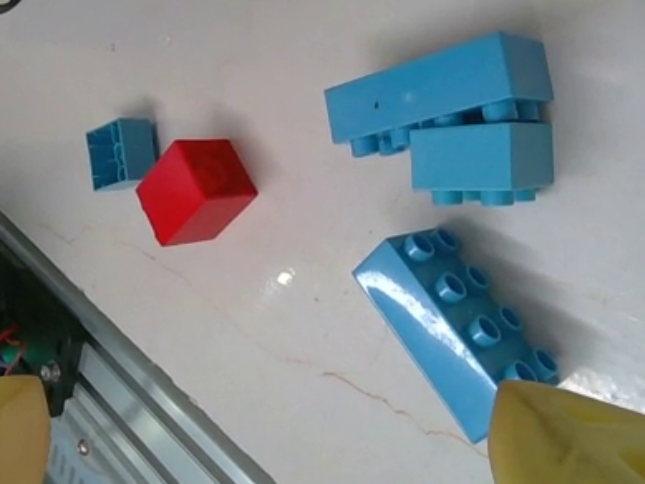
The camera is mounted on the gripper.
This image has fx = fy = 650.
Should someone behind the camera, looking the same way, grab the red lego @ (199, 186) with their left or right hand if they want to reach across their body?
Right.
Which half of the photo would a careless crop have to discard to lose the red lego @ (199, 186), right or left?
Left.
